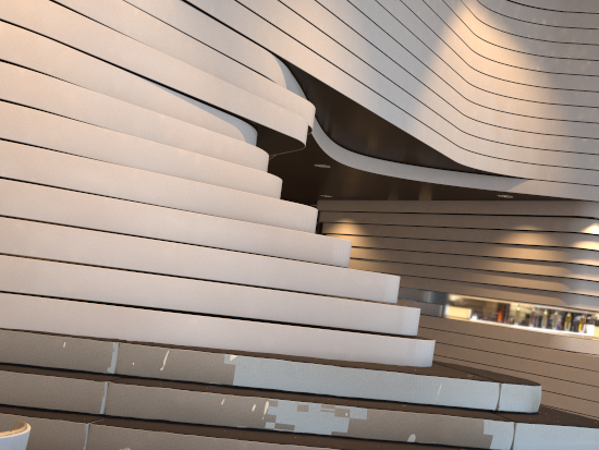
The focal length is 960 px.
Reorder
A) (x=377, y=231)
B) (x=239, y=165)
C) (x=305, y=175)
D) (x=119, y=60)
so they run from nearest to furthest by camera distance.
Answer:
(x=119, y=60) < (x=239, y=165) < (x=305, y=175) < (x=377, y=231)

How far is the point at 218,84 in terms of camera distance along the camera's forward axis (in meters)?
6.10

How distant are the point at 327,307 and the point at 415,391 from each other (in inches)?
27.5

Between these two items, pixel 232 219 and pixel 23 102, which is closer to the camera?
pixel 23 102

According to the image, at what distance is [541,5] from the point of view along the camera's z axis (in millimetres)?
11633

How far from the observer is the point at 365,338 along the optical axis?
5472 millimetres

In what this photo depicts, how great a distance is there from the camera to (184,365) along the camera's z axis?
4758mm

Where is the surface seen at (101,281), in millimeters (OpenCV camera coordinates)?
(-996, 285, 4784)

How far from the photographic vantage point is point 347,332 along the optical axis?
5412mm

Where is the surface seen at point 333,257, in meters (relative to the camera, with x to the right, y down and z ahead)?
(0.21, 0.20, 5.87)

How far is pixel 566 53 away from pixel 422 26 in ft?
9.38

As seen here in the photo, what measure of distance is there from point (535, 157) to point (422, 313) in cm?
350

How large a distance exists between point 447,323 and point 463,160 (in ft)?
10.8

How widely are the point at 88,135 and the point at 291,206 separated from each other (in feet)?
4.77

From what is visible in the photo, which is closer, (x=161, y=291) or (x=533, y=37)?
(x=161, y=291)

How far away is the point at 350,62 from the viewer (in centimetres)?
804

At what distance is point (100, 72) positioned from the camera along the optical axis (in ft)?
16.7

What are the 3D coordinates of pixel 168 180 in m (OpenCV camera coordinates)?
(-0.71, -0.24, 5.22)

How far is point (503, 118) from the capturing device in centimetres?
1148

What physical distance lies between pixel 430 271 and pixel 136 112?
910cm

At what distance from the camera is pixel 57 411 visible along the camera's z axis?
4.47 meters

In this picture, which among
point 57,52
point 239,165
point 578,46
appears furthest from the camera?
point 578,46

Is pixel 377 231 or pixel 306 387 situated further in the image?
pixel 377 231
